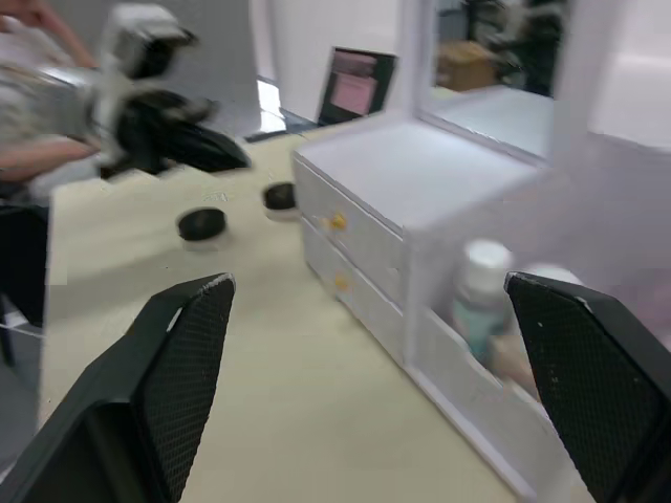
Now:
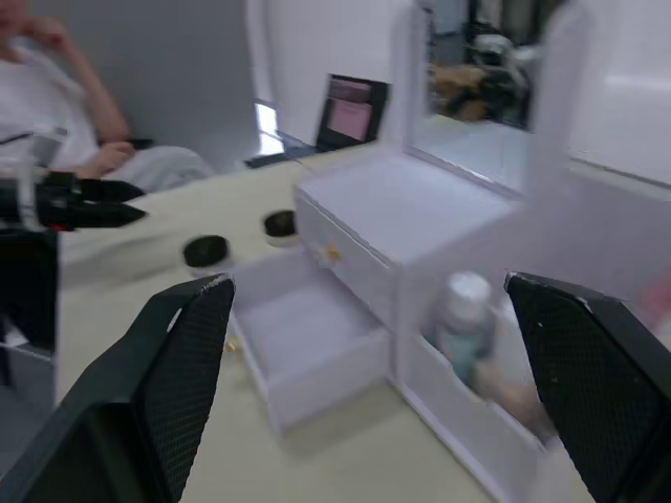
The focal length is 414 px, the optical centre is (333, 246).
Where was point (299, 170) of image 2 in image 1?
[300, 141]
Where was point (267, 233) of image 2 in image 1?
[267, 205]
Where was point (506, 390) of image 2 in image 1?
[527, 370]
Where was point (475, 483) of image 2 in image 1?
[488, 469]
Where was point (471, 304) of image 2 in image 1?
[489, 275]
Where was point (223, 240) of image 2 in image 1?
[221, 213]
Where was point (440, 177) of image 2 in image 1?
[453, 143]
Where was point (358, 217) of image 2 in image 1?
[364, 183]
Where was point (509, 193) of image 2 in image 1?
[529, 158]
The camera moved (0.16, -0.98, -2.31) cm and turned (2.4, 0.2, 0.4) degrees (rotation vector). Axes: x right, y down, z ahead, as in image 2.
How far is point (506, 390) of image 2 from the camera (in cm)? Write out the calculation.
Same point in image 1: (527, 370)
Lens distortion: small
Without the rotation = (527, 370) rotated by (-2.4, -0.2, -0.4) degrees = (529, 388)
Parallax in x = 529 - 506 = 23 px
Pixels from centre = 529 - 333 = 196 px
Depth = (focal length · move right - pixels from centre · move ahead) / parallax = (414 · 0.16 - 196 · (-2.31)) / 23 = (66.24 - (-452.76)) / 23 = 519 / 23 = 22.6 cm
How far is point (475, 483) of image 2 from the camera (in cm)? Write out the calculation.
Same point in image 1: (488, 469)
Lens distortion: small
Without the rotation = (488, 469) rotated by (-2.4, -0.2, -0.4) degrees = (492, 490)
Parallax in x = 492 - 475 = 17 px
Pixels from centre = 492 - 333 = 159 px
Depth = (focal length · move right - pixels from centre · move ahead) / parallax = (414 · 0.16 - 159 · (-2.31)) / 17 = (66.24 - (-367.29)) / 17 = 433.53 / 17 = 25.5 cm
